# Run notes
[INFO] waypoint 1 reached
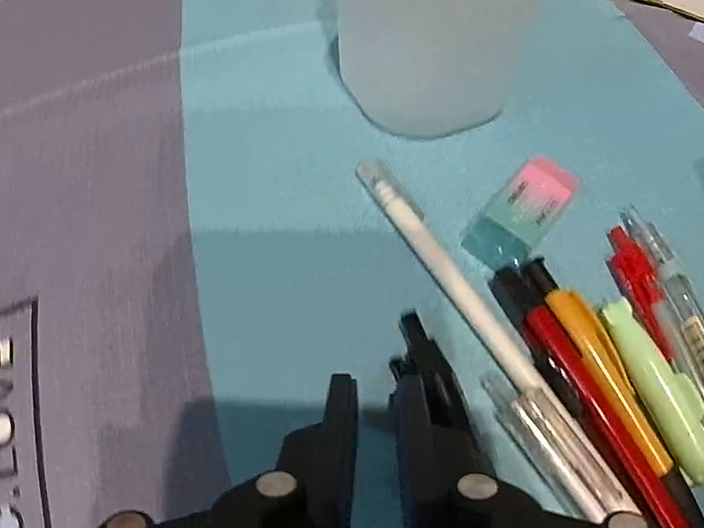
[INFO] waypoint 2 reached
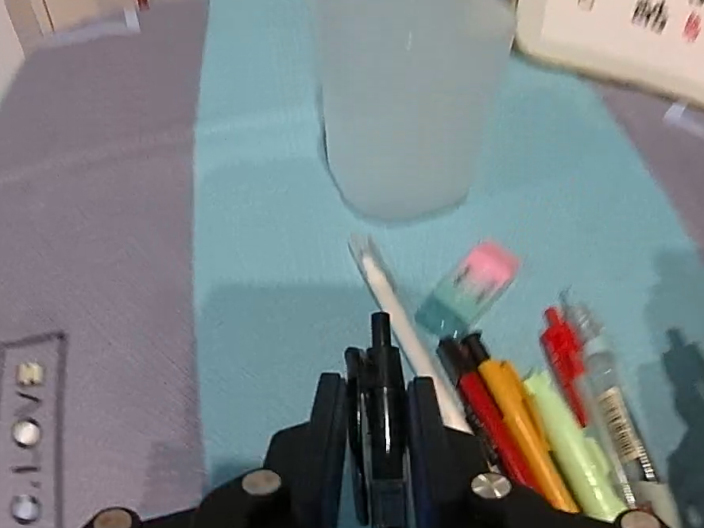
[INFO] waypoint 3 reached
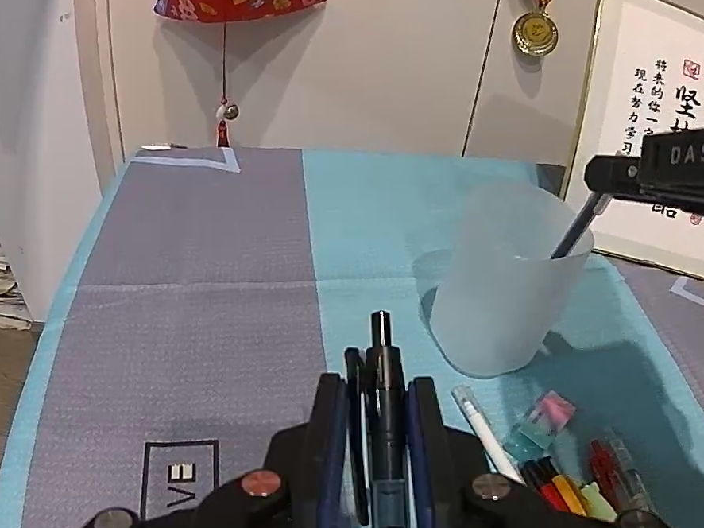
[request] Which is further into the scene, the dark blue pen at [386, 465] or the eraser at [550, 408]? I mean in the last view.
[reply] The farther one is the eraser.
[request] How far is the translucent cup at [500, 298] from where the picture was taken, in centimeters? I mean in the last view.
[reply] Estimated at 24 cm.
